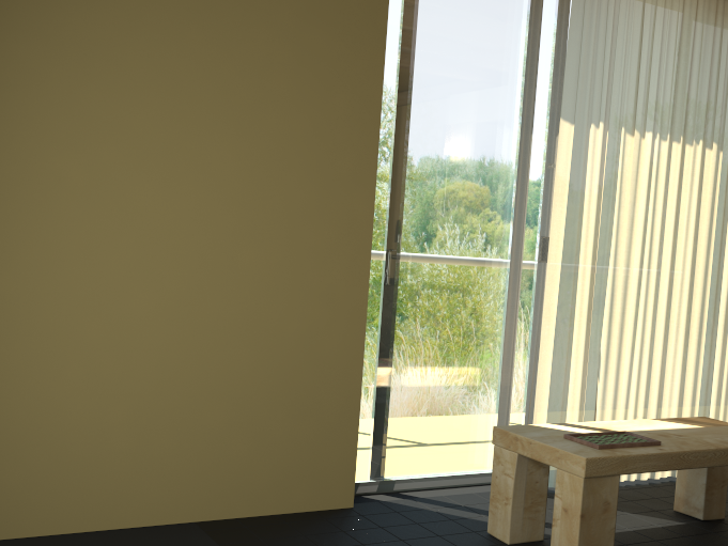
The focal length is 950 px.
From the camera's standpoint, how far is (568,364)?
410cm

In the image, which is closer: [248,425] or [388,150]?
[248,425]

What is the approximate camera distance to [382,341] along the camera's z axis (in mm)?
3911

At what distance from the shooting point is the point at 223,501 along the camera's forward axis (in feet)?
11.3

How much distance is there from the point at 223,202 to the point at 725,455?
6.56 ft

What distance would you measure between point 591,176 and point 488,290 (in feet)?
2.20

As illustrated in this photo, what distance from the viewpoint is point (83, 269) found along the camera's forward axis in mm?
3178

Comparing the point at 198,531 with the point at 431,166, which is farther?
the point at 431,166

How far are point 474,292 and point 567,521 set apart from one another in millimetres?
1293

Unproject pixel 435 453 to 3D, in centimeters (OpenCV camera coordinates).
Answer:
(31, 78, 407)

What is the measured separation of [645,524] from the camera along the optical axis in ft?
12.1

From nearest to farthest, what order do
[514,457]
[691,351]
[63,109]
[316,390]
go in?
[63,109], [514,457], [316,390], [691,351]

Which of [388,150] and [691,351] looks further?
[691,351]

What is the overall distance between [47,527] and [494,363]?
1957 millimetres

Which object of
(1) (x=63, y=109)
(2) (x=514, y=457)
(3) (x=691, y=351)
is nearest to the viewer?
(1) (x=63, y=109)

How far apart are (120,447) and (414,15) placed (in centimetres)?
203

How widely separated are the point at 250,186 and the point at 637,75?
1878 millimetres

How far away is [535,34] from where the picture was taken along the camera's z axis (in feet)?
13.6

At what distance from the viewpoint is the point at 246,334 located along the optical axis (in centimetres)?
345

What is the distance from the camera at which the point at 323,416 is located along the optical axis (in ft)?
11.9

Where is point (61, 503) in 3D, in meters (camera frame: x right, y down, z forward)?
(-1.00, 0.77, 3.19)

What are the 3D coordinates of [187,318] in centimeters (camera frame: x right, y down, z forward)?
(-61, 16, 335)

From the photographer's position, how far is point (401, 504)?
3779 millimetres
